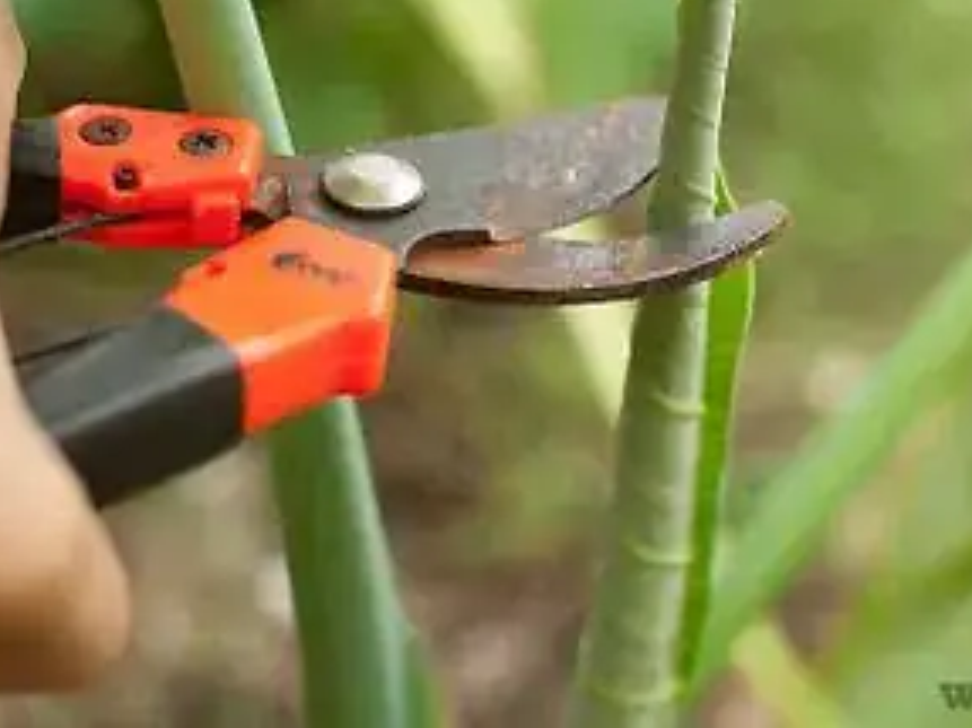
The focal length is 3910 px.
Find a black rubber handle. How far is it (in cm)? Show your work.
Position in the image: (140, 401)
Edge pixels: (42, 424), (242, 377)
Size in the image = √((242 - 42)² + (424 - 377)²) = 205 px
Actual size ≈ 3.0 cm
Distance = focal length · actual size / size in the image = 3910 · 3.0 / 205 = 57.2 cm
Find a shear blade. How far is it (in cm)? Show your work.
Position in the image: (594, 262)
Edge pixels: (401, 286), (787, 225)
Size in the image = √((787 - 401)² + (286 - 225)²) = 391 px
Actual size ≈ 6.5 cm
Distance = focal length · actual size / size in the image = 3910 · 6.5 / 391 = 65.0 cm
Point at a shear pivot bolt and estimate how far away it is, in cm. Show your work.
Position in the image: (374, 184)
Edge pixels: (323, 177), (425, 187)
Size in the image = √((425 - 323)² + (187 - 177)²) = 102 px
Actual size ≈ 1.7 cm
Distance = focal length · actual size / size in the image = 3910 · 1.7 / 102 = 65.2 cm
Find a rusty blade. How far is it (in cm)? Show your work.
Position in the image: (492, 177)
Edge pixels: (255, 208), (658, 147)
Size in the image = √((658 - 255)² + (208 - 147)²) = 408 px
Actual size ≈ 7.1 cm
Distance = focal length · actual size / size in the image = 3910 · 7.1 / 408 = 68.0 cm
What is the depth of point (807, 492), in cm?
79.7
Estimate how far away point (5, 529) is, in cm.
53.4
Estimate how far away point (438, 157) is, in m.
0.681
